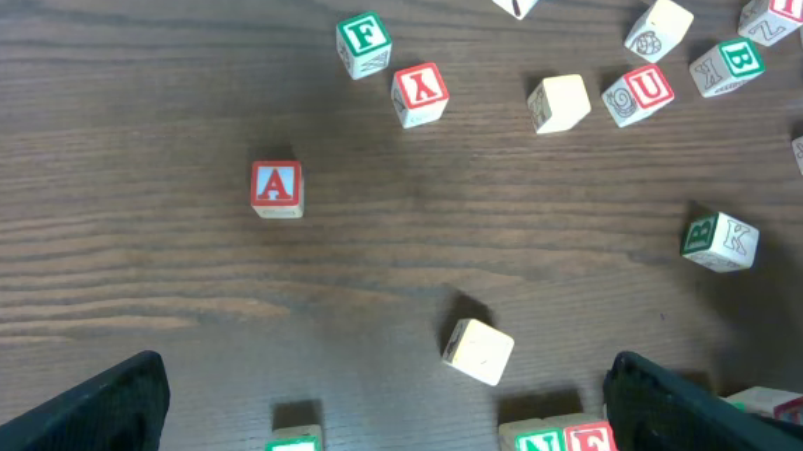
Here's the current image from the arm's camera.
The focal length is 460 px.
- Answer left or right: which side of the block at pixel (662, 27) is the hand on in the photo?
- left
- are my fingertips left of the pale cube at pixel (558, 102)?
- yes
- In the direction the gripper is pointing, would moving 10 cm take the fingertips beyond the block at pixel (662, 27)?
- no
